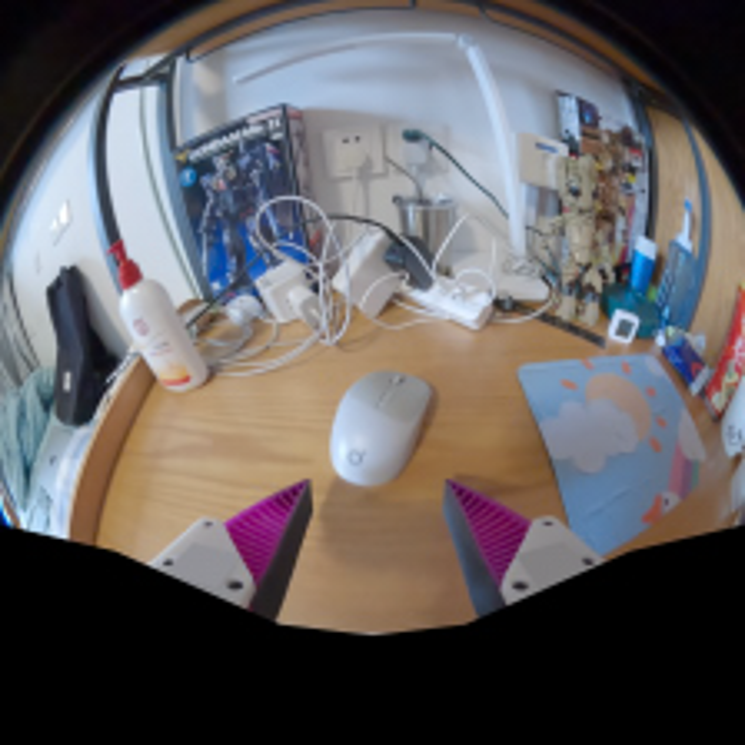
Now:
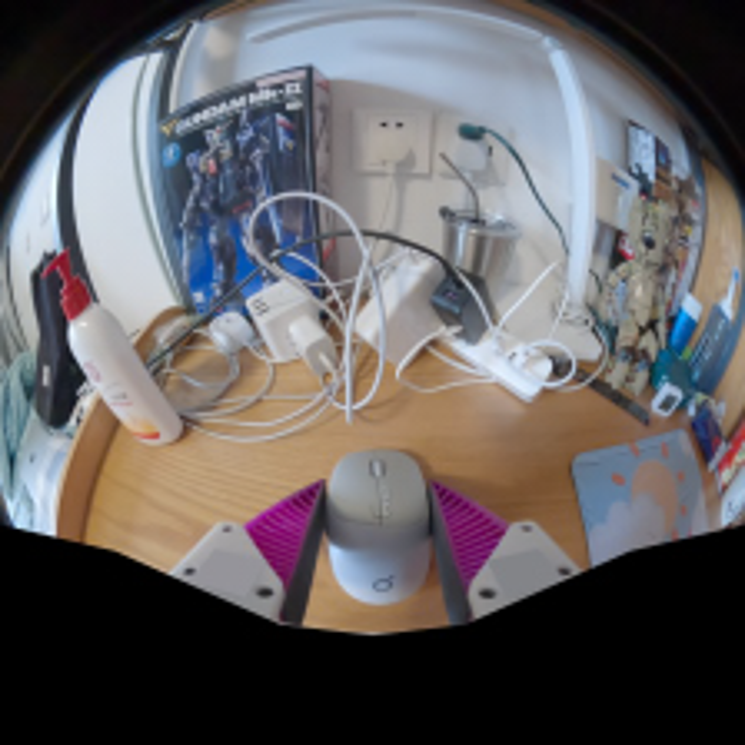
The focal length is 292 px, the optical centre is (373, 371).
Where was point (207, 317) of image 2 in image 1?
[224, 300]
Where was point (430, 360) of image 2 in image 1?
[397, 310]
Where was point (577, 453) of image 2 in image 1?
[522, 363]
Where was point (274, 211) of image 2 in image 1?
[271, 213]
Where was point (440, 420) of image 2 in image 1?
[403, 346]
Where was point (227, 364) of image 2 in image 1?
[242, 330]
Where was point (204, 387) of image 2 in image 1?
[225, 345]
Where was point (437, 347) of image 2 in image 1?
[401, 299]
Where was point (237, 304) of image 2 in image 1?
[248, 288]
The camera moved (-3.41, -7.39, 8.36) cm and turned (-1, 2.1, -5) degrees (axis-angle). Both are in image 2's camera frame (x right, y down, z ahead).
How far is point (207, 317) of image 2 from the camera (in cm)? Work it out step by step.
Match in image 1: (224, 300)
Lens distortion: too large to triangulate
Depth: about 32.6 cm
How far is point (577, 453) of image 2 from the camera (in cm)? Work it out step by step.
Match in image 1: (522, 363)
Lens distortion: too large to triangulate
Depth: about 20.9 cm
